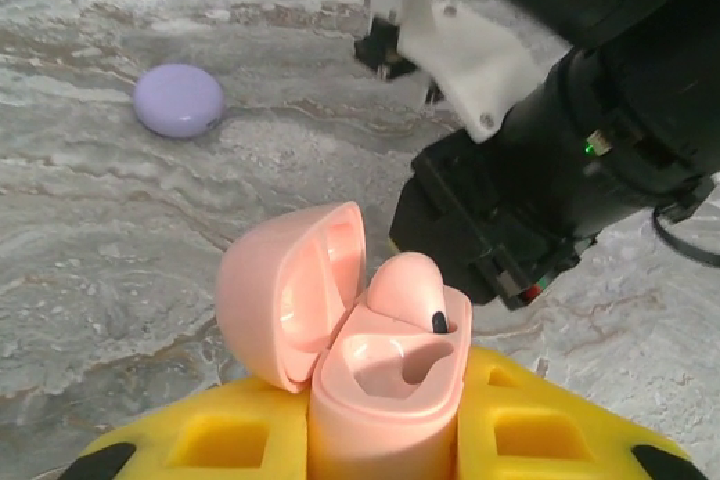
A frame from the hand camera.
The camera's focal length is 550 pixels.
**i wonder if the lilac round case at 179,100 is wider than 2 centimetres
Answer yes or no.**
Yes

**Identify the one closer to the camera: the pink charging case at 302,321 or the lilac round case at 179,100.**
pink charging case

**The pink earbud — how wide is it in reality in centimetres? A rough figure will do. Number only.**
1

